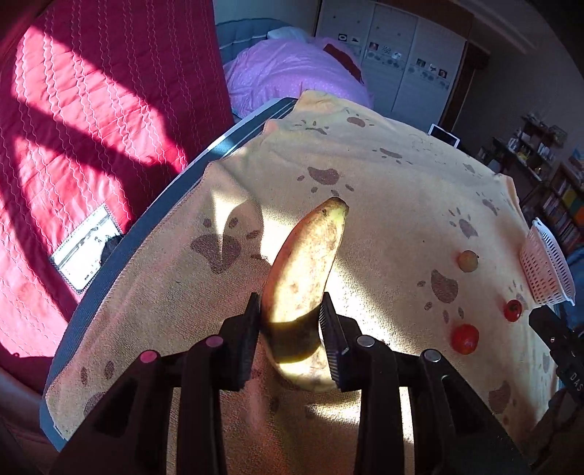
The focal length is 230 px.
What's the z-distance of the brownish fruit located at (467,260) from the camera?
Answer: I'd estimate 0.203 m.
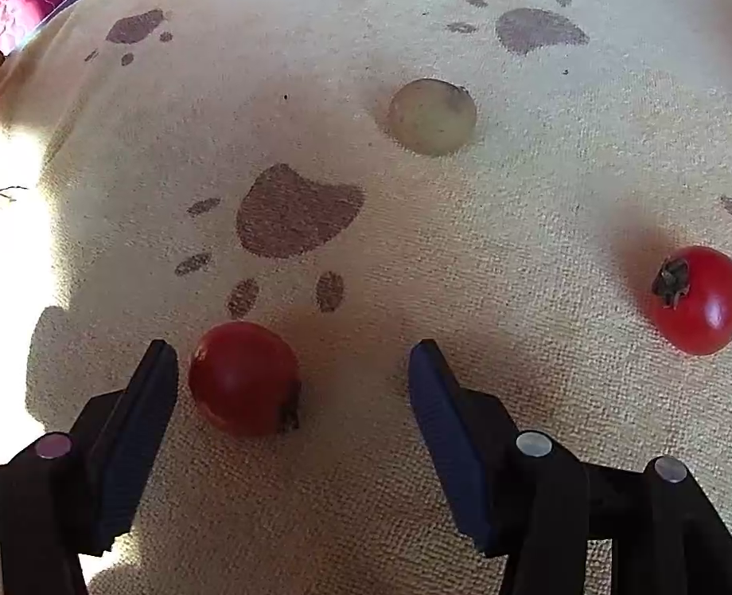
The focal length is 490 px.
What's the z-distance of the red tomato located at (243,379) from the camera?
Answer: I'd estimate 0.114 m.
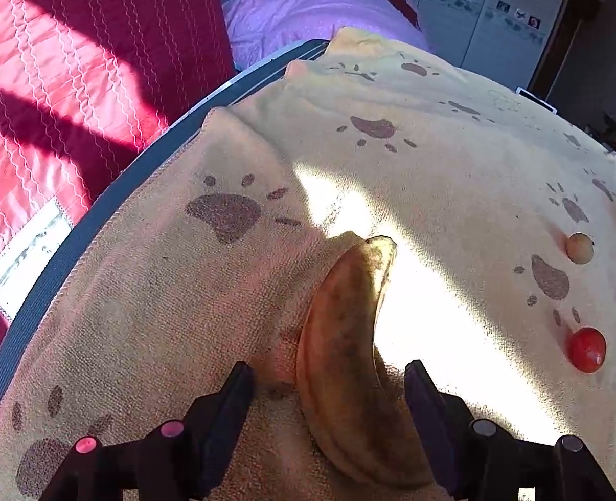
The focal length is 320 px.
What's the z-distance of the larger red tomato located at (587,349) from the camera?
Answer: I'd estimate 0.128 m.
